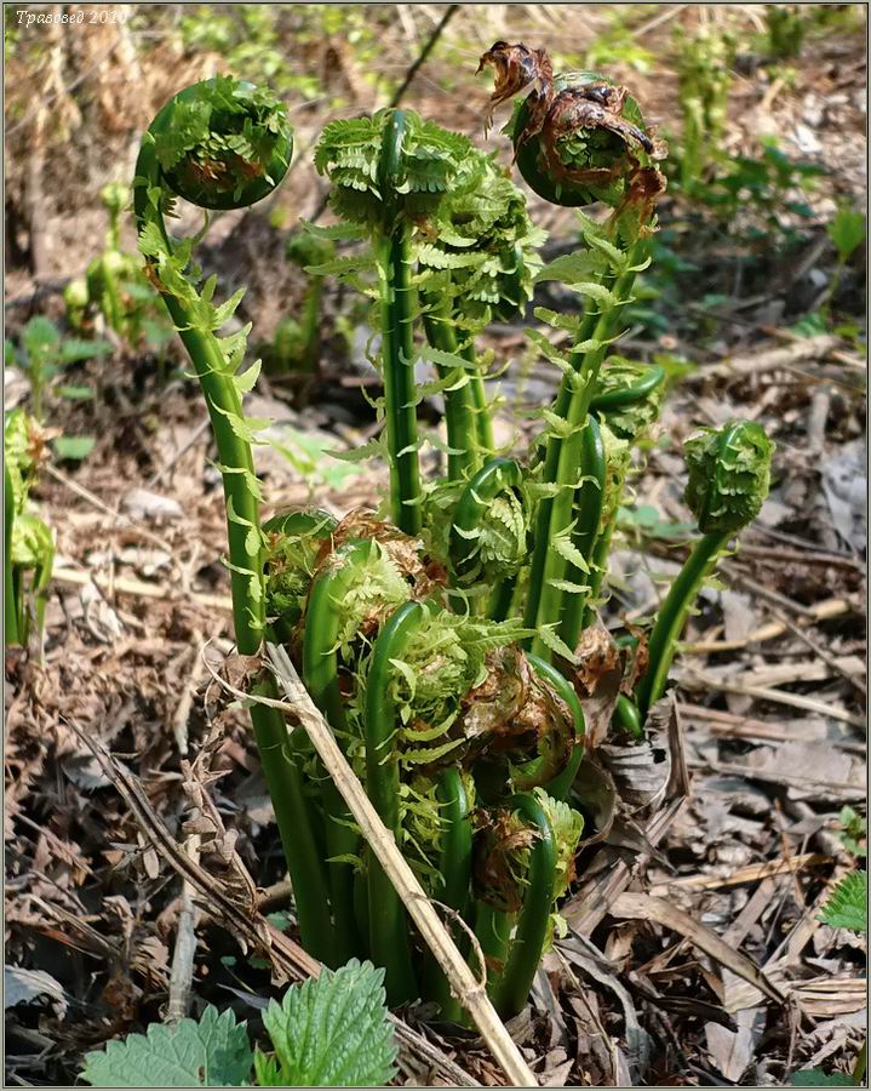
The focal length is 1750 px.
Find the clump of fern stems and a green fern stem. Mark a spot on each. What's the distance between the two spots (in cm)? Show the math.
Clump of fern stems: at (440, 550), depth ~ 47.8 cm
Green fern stem: at (242, 564), depth ~ 45.9 cm
Difference in the image plane ~ 5.2 cm
Depth difference = 47.8 - 45.9 = 1.9 cm
Straight-line distance = sqrt(difference in the image plane**2 + depth difference**2) = sqrt(5.2**2 + 1.9**2) = 5.5 cm
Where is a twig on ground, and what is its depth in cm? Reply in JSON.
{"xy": [183, 943], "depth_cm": 52.8}
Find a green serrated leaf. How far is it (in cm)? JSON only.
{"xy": [176, 1056], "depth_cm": 44.6}
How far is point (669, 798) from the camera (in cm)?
58.4
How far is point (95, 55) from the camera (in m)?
1.121
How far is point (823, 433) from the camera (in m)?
0.919
